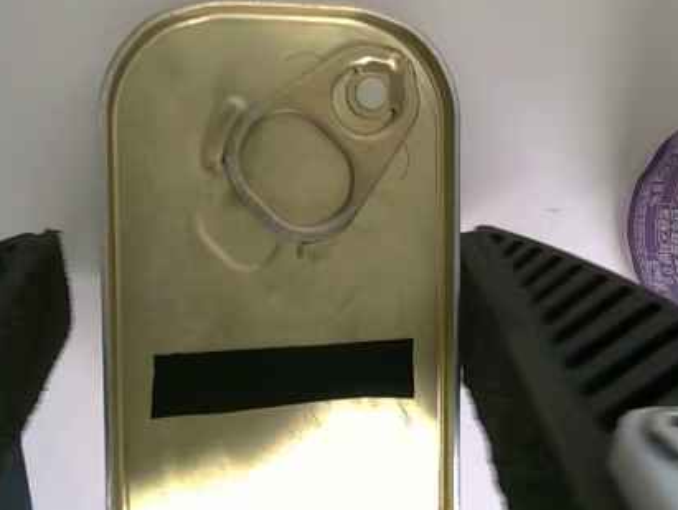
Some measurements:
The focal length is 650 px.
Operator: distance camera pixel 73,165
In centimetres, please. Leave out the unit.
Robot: 14
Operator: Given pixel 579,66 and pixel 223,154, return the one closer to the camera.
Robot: pixel 223,154
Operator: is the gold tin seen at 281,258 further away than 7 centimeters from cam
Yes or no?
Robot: Yes.
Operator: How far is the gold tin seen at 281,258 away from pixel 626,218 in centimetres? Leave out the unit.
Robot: 10
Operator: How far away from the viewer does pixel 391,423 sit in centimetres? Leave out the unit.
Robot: 11
